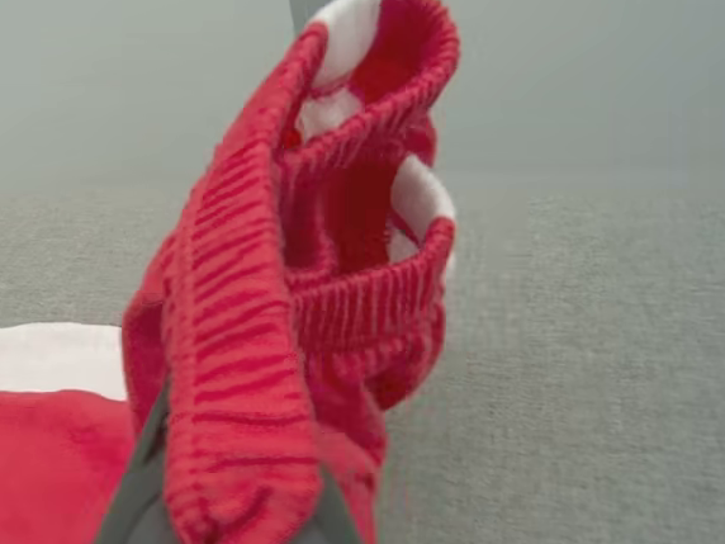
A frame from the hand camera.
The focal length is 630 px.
Estimate the camera's range to pixel column 658, row 353. Answer in centimeters. Round it. Answer: Approx. 23 cm.
which one is more distant pixel column 501, row 164 or pixel column 551, row 261 Answer: Pixel column 501, row 164.
Which sits closer to the camera, pixel column 204, row 136 or pixel column 557, row 450, in this frame? Answer: Pixel column 557, row 450.
Any idea how far pixel column 551, row 261 is from pixel column 71, row 518? Answer in centimeters. Round it. Answer: Approx. 21 cm.
